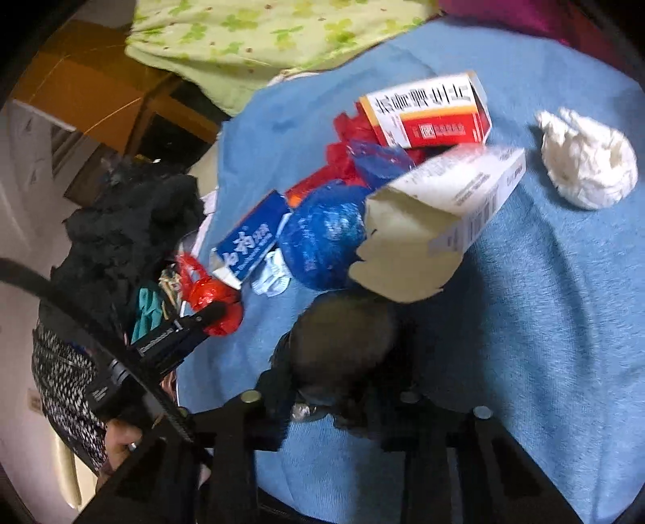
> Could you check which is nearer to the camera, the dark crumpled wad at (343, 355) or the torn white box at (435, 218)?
The torn white box
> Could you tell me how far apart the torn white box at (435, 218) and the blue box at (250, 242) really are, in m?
0.176 m
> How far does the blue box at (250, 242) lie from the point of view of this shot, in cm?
21.1 cm
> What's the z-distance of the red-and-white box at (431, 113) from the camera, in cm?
11.1 cm
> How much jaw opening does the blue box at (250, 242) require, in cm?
3.7 cm
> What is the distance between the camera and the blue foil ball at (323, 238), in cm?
11.5 cm
